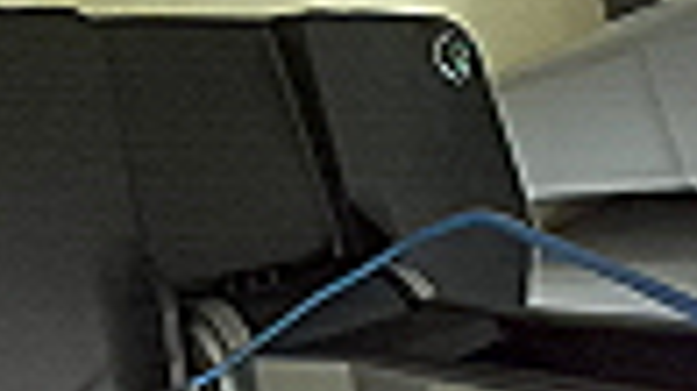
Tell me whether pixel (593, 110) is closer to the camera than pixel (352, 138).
no
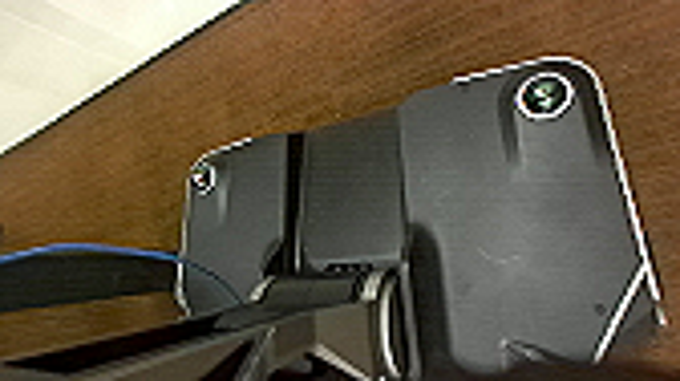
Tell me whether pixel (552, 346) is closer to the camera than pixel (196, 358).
no
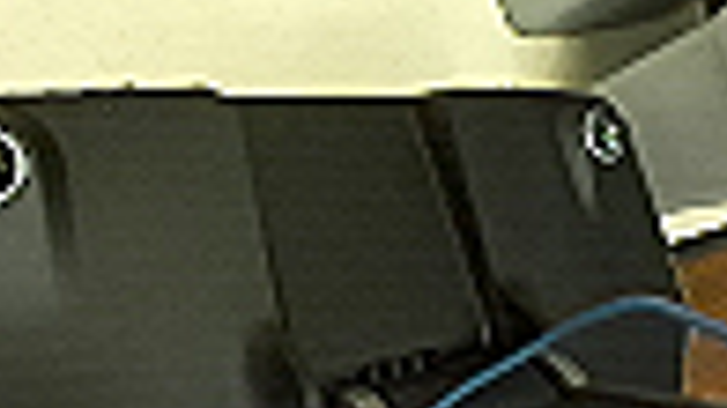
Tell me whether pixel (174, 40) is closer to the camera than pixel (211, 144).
no
